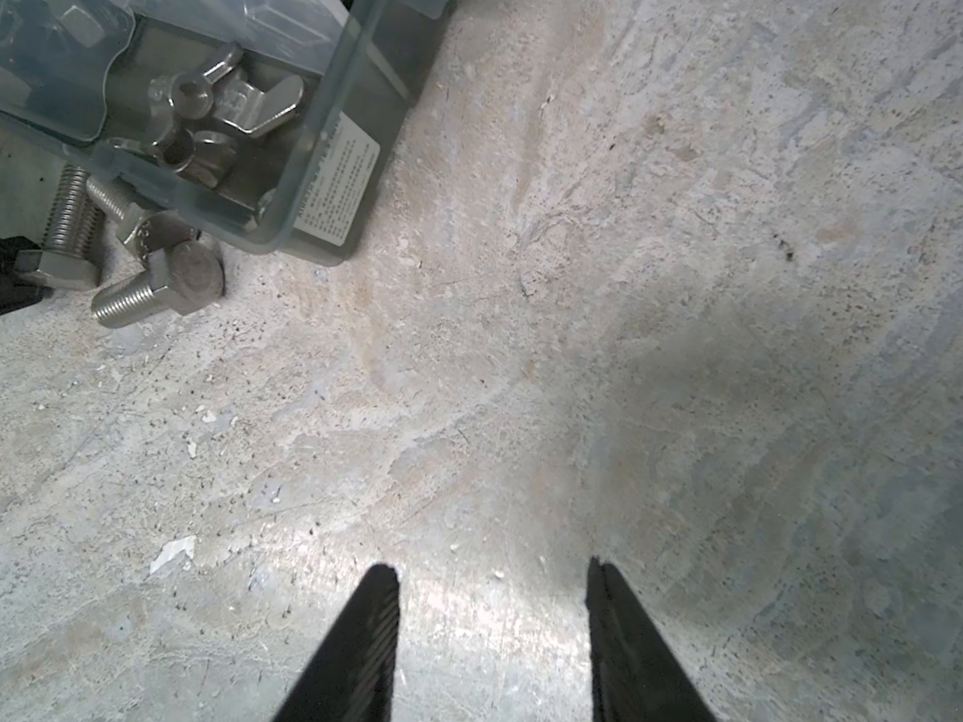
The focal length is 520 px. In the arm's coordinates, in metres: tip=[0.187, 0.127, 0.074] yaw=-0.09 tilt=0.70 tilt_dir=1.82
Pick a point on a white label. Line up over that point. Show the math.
White label: at (339, 185)
Going straight down, the gripper lands at: (539, 514)
Gap right in the image ≈ -0.057 m
Gap up in the image ≈ 0.094 m
Image right, in the arm's axes = (cos(yaw), sin(yaw)) = (cos(-0.09), sin(-0.09)) = (0.996, -0.090)
Image up, in the arm's axes = (-sin(yaw), cos(yaw)) = (0.090, 0.996)
Move = gap right × image right + gap up × image up = -0.057 × (0.996, -0.090) + 0.094 × (0.090, 0.996) = (-0.048, 0.099) m
New position = tip + move = (0.187, 0.127) + (-0.048, 0.099) = (0.139, 0.226) m
Distance to move = √((-0.048)² + 0.099²) = 0.110 m
Lined up already (within 0.02 m)? 0.110 ≥ 0.02, so no
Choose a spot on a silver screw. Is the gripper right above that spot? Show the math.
Silver screw: at (179, 285)
Going straight down, the gripper lands at: (539, 514)
Gap right in the image ≈ -0.124 m
Gap up in the image ≈ 0.069 m
Image right, in the arm's axes = (cos(yaw), sin(yaw)) = (cos(-0.09), sin(-0.09)) = (0.996, -0.090)
Image up, in the arm's axes = (-sin(yaw), cos(yaw)) = (0.090, 0.996)
Move = gap right × image right + gap up × image up = -0.124 × (0.996, -0.090) + 0.069 × (0.090, 0.996) = (-0.117, 0.080) m
New position = tip + move = (0.187, 0.127) + (-0.117, 0.080) = (0.070, 0.207) m
Distance to move = √((-0.117)² + 0.080²) = 0.142 m
Lined up (within 0.02 m)? 0.142 ≥ 0.02, so no
